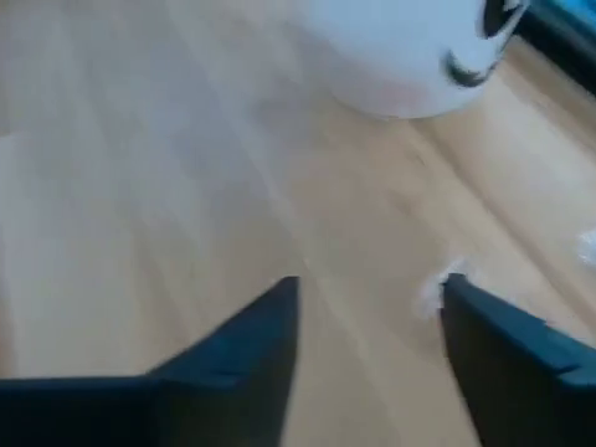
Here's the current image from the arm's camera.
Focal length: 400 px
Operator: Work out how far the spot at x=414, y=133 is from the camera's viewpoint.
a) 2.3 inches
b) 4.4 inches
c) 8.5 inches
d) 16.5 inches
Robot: c
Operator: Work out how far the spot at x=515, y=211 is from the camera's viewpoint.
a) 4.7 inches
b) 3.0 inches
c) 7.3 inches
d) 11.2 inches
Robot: c
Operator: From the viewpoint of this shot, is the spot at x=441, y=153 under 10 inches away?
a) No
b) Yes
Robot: b
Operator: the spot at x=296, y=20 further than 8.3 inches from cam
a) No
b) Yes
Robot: b
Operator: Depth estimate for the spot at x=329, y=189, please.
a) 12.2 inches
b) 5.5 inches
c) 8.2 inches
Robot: c
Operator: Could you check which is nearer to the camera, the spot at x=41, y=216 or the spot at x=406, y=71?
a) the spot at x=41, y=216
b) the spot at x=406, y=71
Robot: b
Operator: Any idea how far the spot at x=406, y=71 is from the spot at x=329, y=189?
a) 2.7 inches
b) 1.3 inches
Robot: a
